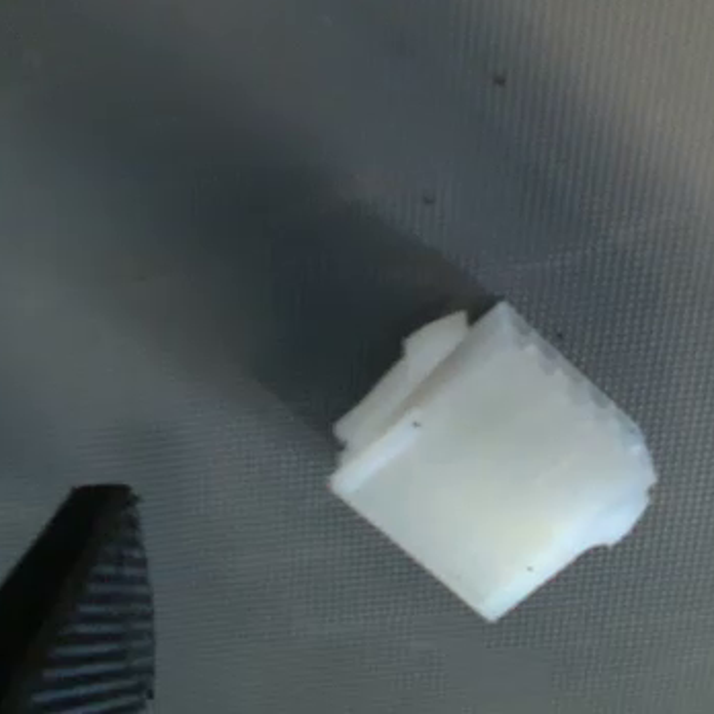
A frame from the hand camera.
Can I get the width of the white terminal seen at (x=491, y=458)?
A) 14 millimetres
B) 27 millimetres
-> B
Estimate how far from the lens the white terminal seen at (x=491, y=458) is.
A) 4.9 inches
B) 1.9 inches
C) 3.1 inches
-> A
